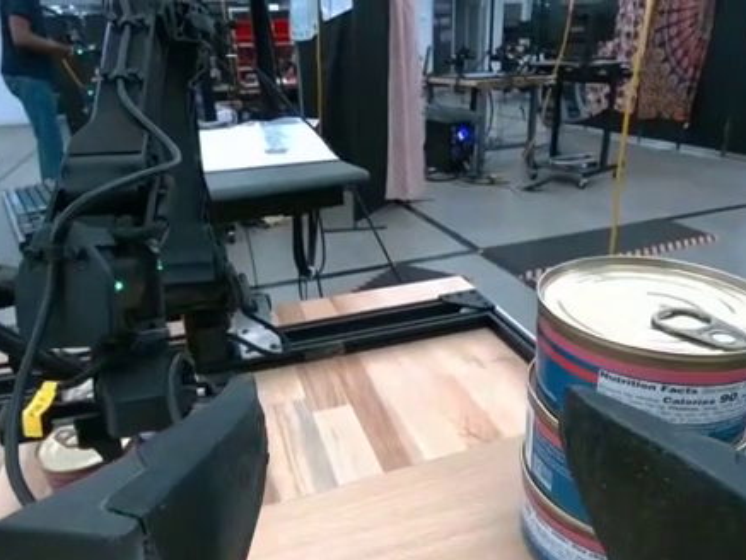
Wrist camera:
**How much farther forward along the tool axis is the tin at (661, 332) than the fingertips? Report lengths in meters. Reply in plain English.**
To be level with the tin at (661, 332), the gripper must still advance 0.074 m.

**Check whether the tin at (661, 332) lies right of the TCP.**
yes

